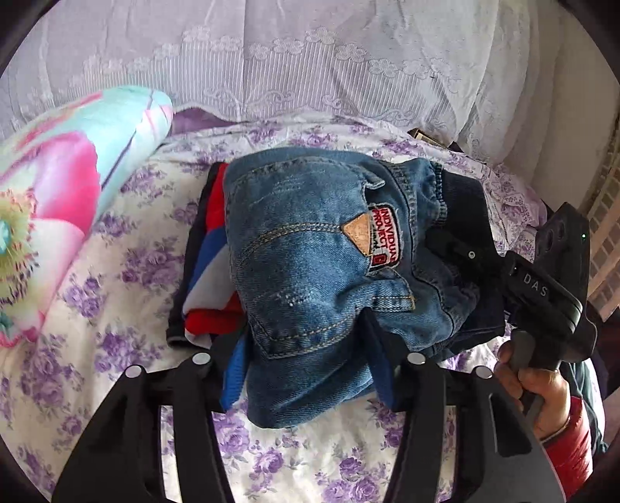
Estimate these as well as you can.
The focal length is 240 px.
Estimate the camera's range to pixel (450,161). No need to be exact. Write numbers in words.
Forty-one centimetres.
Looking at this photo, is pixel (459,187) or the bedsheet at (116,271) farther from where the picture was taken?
The bedsheet at (116,271).
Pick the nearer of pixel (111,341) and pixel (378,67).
Pixel (111,341).
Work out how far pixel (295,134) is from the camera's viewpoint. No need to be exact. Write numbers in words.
Thirty-five centimetres.
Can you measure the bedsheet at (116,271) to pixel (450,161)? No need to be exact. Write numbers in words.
Fifty-eight centimetres.
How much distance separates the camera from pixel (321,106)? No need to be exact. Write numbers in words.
Thirty-seven centimetres.
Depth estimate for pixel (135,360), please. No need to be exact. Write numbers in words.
Thirteen centimetres.
